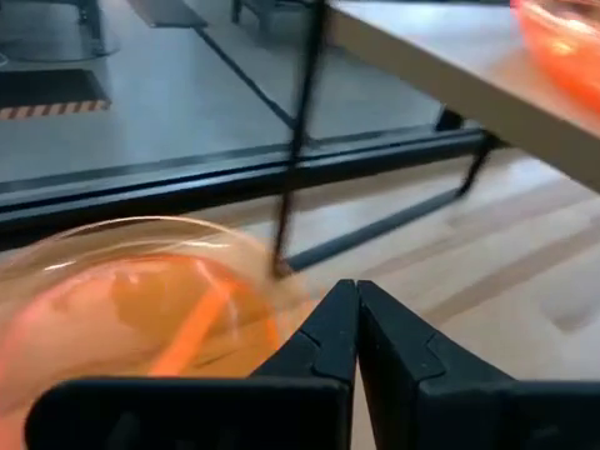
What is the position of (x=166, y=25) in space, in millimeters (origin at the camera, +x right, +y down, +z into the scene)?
(-978, -1471, 3035)

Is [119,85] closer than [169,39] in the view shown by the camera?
Yes

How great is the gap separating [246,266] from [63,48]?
9.007 ft

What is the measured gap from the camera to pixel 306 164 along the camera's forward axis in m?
0.317

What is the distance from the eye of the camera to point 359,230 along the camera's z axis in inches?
11.70

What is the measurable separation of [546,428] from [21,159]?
1948 millimetres

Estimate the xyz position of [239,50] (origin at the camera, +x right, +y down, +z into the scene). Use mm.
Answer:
(-432, -1256, 2942)

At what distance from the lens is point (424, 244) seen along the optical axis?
0.303 m

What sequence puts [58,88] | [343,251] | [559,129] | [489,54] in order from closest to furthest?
[559,129], [489,54], [343,251], [58,88]

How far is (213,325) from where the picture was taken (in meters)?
0.217

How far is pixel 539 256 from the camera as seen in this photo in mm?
320

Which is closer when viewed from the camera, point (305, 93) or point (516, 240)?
point (305, 93)

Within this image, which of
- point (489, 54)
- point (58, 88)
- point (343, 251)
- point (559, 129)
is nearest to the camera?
point (559, 129)

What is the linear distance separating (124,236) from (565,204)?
0.406m

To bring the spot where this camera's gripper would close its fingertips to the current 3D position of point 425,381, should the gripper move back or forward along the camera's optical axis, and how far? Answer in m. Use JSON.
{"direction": "back", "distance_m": 0.053}

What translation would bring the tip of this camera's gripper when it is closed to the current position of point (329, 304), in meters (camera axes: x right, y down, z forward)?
(-0.010, -0.003, -0.022)

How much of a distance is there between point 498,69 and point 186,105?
223.4 cm

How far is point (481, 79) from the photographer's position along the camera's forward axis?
10.6 centimetres

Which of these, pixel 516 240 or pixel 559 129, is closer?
pixel 559 129

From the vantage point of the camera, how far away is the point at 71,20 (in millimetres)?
2676

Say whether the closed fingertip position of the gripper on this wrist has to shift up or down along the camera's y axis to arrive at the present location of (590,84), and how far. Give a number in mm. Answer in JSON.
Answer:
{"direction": "up", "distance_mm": 56}

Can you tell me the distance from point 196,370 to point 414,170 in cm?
27.5

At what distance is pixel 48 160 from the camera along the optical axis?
5.379ft

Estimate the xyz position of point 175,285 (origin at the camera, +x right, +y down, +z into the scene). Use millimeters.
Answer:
(-70, 34, 234)

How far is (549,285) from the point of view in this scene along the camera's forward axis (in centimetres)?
29.3

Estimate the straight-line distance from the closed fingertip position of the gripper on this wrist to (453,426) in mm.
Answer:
62

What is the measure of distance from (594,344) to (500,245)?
0.096 m
